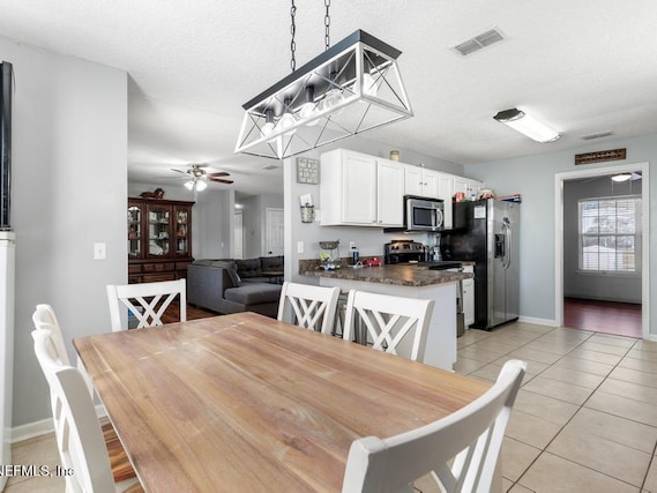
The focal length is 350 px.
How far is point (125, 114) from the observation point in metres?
2.46

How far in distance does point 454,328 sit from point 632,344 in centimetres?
266

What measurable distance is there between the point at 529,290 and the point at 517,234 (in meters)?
0.83

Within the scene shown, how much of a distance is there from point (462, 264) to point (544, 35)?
3049 millimetres

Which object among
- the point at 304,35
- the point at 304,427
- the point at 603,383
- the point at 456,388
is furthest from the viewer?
the point at 603,383

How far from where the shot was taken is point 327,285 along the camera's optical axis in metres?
3.45

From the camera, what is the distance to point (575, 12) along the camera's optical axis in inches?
78.1

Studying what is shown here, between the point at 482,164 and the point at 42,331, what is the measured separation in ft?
19.8

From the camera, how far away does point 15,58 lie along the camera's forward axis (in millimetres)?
2077

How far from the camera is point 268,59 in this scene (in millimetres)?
2357

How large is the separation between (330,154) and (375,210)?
805mm

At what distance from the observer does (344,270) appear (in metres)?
3.59

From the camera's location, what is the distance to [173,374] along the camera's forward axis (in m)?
1.14

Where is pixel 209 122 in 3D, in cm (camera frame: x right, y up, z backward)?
(-127, 131, -365)

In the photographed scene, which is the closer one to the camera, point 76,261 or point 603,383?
point 76,261

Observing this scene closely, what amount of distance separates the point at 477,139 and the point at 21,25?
14.3 feet

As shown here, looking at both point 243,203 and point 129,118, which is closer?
point 129,118

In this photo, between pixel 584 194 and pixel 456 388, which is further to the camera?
pixel 584 194

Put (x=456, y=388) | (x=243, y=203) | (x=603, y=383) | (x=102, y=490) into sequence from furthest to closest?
(x=243, y=203) > (x=603, y=383) > (x=456, y=388) > (x=102, y=490)

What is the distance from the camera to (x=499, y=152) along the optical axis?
5.07 m

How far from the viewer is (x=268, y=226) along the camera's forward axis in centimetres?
914

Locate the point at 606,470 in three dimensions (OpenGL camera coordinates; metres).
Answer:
(1.45, -1.17, -1.87)

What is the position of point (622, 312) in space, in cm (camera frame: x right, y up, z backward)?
(496, -111, -607)
